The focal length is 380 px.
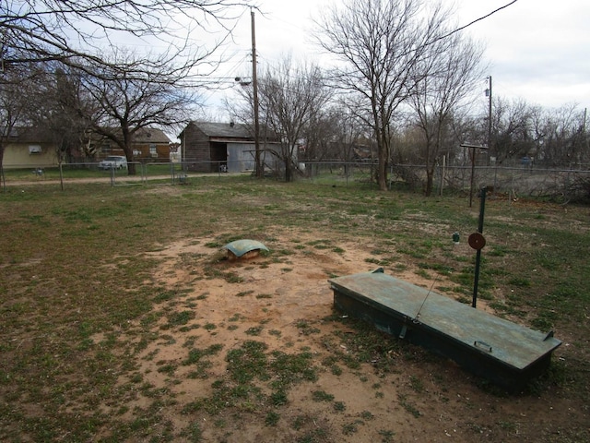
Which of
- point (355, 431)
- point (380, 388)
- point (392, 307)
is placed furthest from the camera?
point (392, 307)

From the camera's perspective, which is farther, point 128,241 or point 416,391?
point 128,241

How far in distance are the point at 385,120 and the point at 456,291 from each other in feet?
43.5

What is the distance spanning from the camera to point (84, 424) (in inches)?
98.9

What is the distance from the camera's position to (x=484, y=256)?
6719 millimetres

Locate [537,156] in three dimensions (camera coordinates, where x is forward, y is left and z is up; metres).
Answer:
(28.52, -18.10, 4.84)

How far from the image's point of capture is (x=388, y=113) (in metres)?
16.9

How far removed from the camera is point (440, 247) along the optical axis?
23.8ft

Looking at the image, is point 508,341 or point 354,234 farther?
point 354,234

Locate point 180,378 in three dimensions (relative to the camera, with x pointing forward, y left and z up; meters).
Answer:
(3.04, 0.91, -1.25)

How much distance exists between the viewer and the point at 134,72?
4.63 m

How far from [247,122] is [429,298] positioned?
2284cm

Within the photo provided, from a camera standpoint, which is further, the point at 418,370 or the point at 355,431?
the point at 418,370

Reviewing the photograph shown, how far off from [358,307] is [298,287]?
1.26m

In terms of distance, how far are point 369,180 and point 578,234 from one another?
11893 millimetres

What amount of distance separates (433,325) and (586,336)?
1.81 metres

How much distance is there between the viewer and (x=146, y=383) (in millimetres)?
2977

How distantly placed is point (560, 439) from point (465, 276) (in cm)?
332

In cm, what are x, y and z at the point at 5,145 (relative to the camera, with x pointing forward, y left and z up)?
(2458, 1862, 488)

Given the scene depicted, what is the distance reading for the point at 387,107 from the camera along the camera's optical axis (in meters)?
17.1

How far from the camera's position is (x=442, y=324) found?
323 cm

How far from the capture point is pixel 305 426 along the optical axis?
2498 mm

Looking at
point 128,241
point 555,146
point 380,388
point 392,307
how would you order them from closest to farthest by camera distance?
point 380,388
point 392,307
point 128,241
point 555,146
